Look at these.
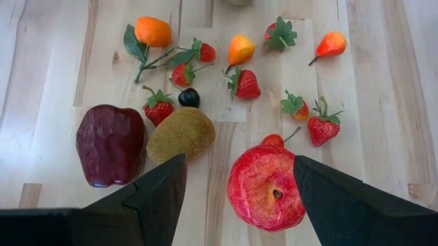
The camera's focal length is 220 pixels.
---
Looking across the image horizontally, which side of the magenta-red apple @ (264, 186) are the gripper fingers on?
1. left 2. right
1

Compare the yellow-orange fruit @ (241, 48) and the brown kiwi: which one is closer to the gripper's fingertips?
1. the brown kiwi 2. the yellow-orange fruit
1

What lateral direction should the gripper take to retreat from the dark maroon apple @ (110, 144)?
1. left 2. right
2

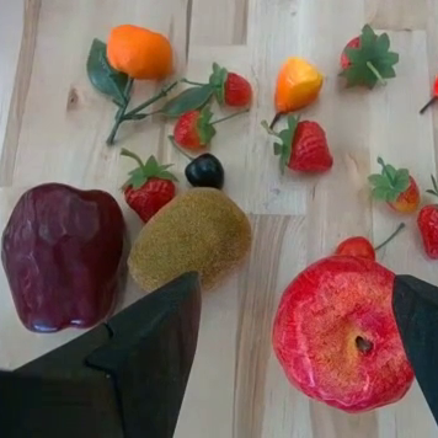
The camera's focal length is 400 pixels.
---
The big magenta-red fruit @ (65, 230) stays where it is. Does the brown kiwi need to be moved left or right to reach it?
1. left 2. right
1

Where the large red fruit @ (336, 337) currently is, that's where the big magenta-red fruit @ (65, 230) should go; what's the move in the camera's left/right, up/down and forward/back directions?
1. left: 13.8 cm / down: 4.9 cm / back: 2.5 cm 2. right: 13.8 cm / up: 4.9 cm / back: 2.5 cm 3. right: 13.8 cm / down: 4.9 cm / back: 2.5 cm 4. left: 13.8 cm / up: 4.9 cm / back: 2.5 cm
3

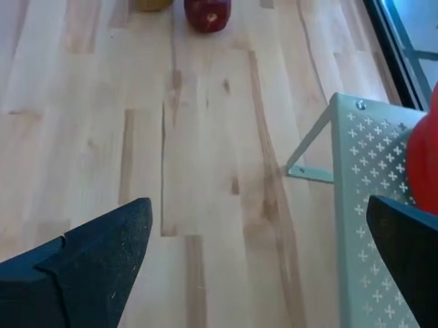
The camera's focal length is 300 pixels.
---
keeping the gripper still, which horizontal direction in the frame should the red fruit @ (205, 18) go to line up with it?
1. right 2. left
1

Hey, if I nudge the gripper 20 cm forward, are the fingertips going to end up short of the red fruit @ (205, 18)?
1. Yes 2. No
1

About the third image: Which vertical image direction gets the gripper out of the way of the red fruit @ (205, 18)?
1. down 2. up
1

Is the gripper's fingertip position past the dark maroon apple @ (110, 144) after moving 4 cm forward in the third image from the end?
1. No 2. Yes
1

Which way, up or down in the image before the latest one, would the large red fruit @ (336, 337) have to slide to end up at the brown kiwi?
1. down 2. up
2

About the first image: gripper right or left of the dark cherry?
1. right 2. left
1

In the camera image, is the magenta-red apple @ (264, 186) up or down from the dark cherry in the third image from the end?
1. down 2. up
1

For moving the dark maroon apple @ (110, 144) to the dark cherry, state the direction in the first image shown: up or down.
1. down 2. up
2

